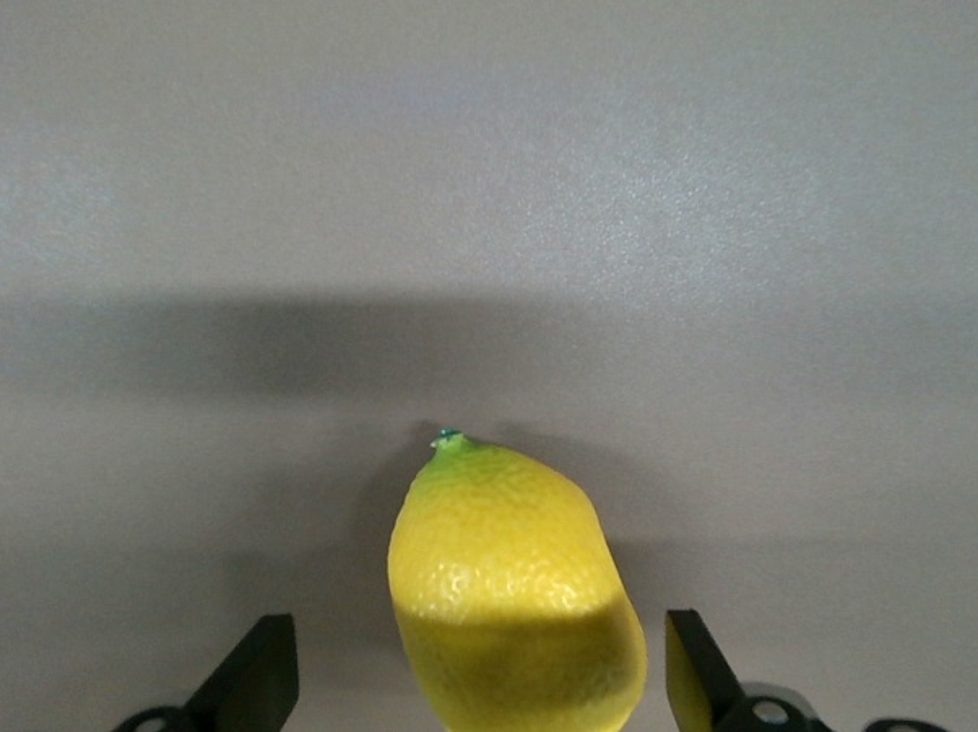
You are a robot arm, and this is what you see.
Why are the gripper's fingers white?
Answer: They're black, not white.
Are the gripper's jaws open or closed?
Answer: Open.
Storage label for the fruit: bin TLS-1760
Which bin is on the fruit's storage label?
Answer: The label says bin TLS-1760.
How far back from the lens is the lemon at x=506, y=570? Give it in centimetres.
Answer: Roughly 14.0cm.
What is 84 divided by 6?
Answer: 14.
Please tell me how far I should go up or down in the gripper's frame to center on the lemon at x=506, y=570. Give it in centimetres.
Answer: I'd say 2.3cm up.
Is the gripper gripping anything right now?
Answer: No, its fingers aren't closed on anything.
